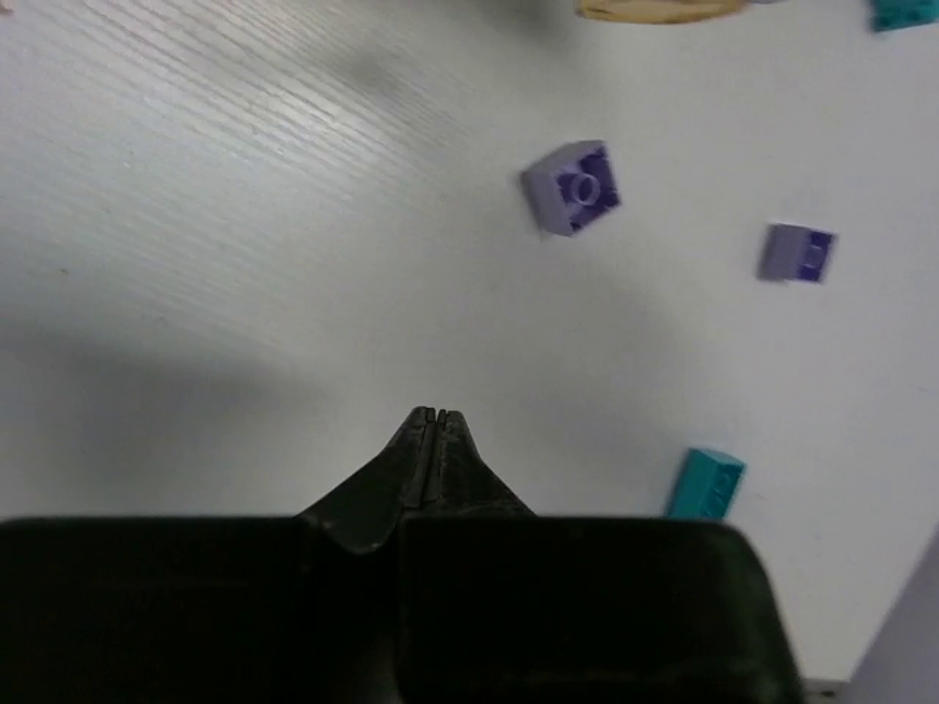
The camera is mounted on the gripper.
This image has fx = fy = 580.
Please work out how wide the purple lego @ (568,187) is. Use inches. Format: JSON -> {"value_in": 1.5}
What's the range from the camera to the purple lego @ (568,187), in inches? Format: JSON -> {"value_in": 10.0}
